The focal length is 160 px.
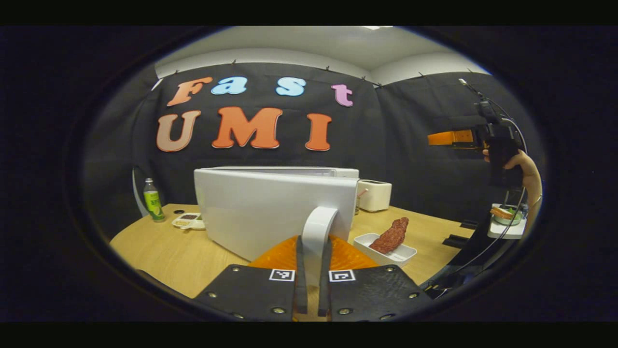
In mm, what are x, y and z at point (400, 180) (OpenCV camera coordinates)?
(733, 31, 1092)

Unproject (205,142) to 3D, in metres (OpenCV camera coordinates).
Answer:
(-0.625, -0.232, 0.761)

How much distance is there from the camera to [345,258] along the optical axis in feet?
0.326

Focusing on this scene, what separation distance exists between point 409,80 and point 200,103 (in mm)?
1634

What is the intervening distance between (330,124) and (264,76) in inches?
25.98

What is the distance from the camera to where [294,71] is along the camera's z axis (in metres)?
0.961

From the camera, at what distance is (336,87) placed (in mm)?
1058

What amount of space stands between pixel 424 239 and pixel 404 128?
1.061 meters

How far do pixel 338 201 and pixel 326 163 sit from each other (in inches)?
34.71

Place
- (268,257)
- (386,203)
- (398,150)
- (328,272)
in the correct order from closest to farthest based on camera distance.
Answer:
1. (328,272)
2. (268,257)
3. (386,203)
4. (398,150)

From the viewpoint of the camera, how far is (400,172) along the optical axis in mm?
1091

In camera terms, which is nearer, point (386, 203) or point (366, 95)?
point (386, 203)

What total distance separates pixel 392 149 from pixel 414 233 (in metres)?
0.967

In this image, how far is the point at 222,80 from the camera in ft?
2.546

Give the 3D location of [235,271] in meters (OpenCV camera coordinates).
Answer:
(-0.046, 0.067, 0.071)

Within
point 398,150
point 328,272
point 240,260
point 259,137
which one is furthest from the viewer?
point 398,150

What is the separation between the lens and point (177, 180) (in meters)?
0.725

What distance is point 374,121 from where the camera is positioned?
1.177 meters

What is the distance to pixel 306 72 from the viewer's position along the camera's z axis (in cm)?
98.8

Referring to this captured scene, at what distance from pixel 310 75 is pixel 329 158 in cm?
79.8

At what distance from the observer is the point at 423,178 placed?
89.6 centimetres

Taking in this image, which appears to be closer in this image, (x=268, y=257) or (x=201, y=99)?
(x=268, y=257)

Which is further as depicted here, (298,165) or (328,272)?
(298,165)
